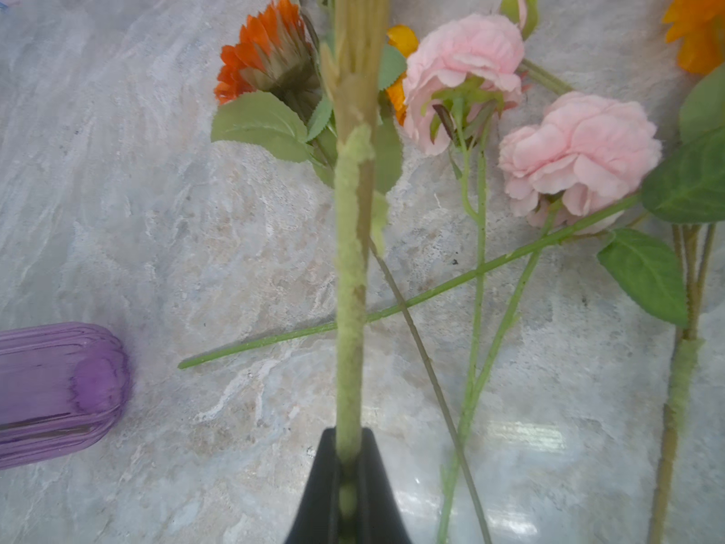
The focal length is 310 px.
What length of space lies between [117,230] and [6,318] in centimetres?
19.1

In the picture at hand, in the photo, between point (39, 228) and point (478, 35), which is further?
point (39, 228)

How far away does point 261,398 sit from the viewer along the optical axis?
0.241 meters

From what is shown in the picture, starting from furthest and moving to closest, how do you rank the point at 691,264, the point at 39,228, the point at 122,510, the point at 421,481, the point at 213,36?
the point at 39,228 > the point at 213,36 > the point at 122,510 > the point at 421,481 > the point at 691,264

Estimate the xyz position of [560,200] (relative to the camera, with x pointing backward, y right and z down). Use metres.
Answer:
(-0.180, 0.113, -0.039)

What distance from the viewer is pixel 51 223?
1.108ft

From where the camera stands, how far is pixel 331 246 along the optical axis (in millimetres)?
242

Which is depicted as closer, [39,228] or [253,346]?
[253,346]

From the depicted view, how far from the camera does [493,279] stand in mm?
209

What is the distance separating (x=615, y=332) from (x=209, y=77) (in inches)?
15.42

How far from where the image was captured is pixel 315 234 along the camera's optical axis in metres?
0.247

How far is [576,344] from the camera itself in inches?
7.57

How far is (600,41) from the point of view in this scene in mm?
212

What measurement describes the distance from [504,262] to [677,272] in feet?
0.250

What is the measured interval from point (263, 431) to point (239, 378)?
0.044m

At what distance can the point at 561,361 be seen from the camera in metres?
0.193

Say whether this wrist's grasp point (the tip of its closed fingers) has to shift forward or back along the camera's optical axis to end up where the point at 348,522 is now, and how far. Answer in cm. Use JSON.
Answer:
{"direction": "back", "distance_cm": 3.1}

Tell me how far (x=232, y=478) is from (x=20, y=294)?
342 millimetres

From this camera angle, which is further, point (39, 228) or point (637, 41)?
point (39, 228)

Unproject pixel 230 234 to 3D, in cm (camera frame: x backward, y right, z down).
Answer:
(-26.9, -12.0, -3.2)

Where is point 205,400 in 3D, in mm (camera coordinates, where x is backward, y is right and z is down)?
(-253, -134, 103)

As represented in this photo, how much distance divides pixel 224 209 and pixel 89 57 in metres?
0.301

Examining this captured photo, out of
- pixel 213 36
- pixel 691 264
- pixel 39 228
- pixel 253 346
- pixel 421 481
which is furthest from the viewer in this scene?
pixel 39 228

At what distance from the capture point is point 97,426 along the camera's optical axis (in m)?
0.252

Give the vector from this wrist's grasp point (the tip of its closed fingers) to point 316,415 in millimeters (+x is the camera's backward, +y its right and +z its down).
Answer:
(-133, -29, 51)

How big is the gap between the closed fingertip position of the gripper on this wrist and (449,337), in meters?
0.134

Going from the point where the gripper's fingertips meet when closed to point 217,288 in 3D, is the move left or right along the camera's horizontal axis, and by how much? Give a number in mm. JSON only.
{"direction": "left", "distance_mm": 124}
